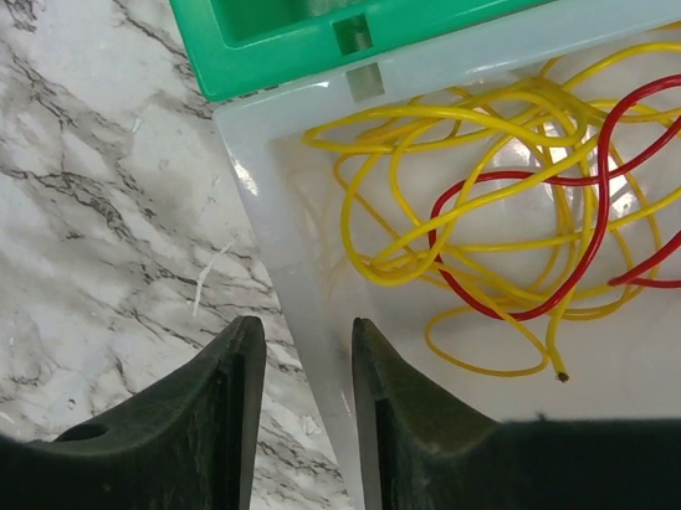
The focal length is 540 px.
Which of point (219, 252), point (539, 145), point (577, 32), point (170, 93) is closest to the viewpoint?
point (577, 32)

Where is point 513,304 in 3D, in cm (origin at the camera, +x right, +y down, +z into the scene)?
(6.6, 1.9, 20.7)

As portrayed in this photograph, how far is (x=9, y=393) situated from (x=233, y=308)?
0.419 ft

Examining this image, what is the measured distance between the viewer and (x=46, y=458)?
0.132 feet

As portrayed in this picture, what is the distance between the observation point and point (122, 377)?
0.802 feet

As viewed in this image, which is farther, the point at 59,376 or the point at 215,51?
the point at 59,376

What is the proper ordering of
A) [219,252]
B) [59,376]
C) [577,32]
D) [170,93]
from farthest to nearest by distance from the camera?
1. [59,376]
2. [219,252]
3. [170,93]
4. [577,32]

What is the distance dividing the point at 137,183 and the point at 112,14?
6.1cm

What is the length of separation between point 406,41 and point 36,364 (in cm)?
22.7

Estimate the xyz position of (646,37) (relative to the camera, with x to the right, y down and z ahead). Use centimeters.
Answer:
(9.5, -6.8, 17.0)

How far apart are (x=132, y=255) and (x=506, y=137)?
15.2 cm

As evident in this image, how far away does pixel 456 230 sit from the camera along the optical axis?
0.657 feet

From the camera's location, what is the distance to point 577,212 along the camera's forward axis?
193 mm

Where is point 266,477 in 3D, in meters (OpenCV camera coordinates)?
(-0.036, 0.107, 0.258)

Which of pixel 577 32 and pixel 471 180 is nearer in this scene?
pixel 577 32

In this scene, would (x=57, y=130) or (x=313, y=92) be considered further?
(x=57, y=130)

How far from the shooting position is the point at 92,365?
0.24m

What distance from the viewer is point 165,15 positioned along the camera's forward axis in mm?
186

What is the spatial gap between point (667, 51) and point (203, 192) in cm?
16.5

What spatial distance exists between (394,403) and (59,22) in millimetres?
186

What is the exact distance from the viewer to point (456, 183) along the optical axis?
19.3cm

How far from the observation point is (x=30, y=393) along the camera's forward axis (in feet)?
0.83

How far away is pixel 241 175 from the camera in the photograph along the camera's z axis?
4.88 inches
